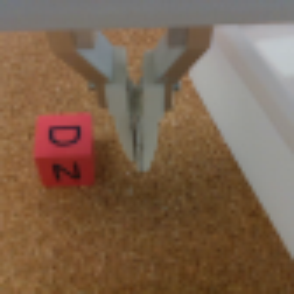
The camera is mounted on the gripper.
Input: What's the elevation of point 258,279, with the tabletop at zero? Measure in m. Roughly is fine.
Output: 0.00
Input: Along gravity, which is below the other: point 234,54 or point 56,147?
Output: point 56,147
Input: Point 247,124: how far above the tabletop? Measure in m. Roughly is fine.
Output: 0.04
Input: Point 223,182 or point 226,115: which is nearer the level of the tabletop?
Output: point 223,182
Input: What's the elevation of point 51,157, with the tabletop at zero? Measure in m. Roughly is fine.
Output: 0.03
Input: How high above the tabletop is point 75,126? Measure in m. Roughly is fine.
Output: 0.04
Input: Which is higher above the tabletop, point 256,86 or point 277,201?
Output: point 256,86
